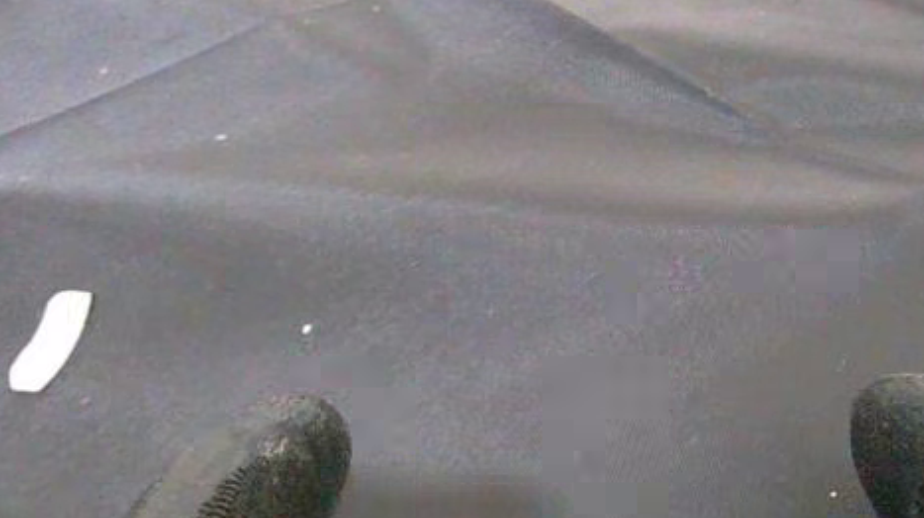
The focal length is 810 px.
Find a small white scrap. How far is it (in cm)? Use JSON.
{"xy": [48, 343], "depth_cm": 14.7}
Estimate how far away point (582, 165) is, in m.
0.166
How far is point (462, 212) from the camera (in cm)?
15.7
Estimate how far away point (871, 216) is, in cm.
15.2
